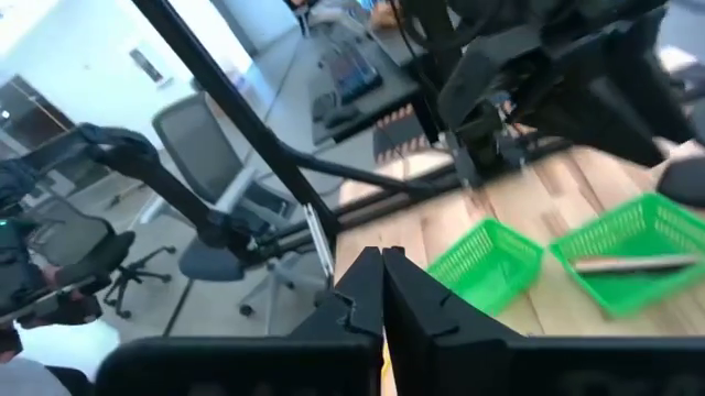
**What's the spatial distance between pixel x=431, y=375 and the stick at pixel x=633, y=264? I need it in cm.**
approx 52.3 cm

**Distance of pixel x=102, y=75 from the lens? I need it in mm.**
4511 mm from the camera.

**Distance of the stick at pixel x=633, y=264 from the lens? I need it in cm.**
45.0 cm or so.

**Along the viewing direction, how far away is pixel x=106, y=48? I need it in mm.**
Around 4450 mm.

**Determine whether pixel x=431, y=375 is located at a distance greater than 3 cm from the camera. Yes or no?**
yes

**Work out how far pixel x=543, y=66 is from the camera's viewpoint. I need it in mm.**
Around 188 mm.

